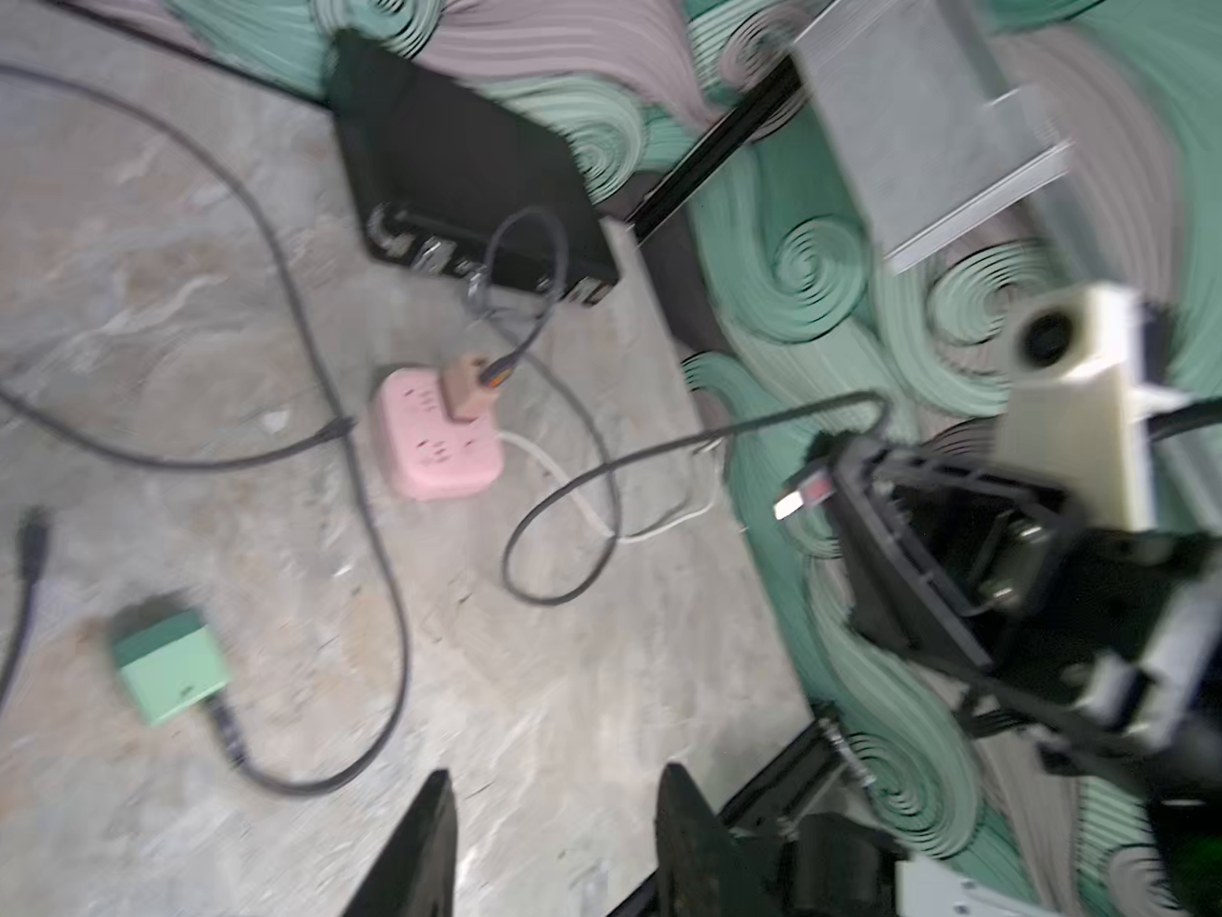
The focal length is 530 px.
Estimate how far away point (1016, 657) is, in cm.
15.6
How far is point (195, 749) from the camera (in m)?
0.290
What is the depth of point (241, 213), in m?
0.422
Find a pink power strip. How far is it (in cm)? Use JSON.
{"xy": [443, 458], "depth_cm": 42.0}
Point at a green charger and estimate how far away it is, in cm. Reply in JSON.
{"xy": [170, 661], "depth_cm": 27.6}
